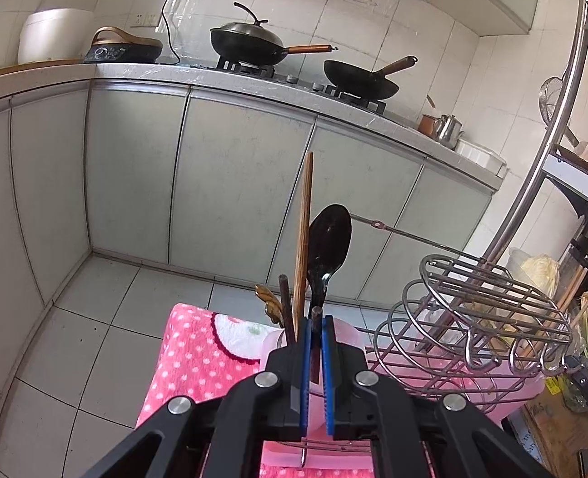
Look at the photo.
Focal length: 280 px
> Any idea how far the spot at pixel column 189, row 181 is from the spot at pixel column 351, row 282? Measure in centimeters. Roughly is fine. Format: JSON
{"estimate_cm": 74}
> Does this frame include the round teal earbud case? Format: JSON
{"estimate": false}
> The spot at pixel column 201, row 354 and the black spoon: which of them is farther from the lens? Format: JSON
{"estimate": "spot at pixel column 201, row 354"}
